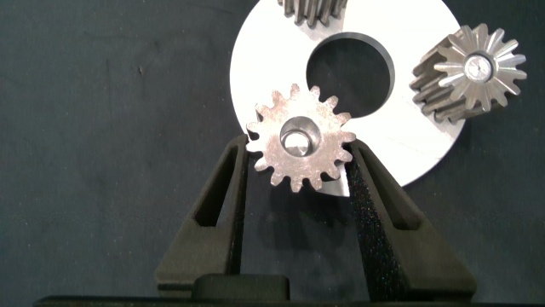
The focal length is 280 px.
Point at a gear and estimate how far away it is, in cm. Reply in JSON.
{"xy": [301, 140], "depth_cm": 11.5}
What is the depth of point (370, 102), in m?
0.171
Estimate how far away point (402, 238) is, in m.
0.074
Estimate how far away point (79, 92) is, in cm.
17.4
